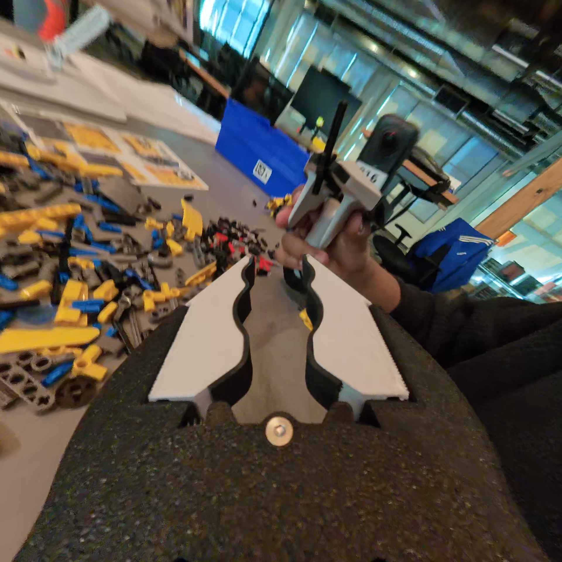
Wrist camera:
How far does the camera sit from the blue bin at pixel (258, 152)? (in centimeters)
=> 51.3
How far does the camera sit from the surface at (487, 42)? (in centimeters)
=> 315.2
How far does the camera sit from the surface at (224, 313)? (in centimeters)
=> 9.0
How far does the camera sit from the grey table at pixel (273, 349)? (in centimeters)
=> 22.3
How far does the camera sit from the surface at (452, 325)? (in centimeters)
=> 34.4
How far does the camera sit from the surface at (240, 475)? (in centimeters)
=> 4.5
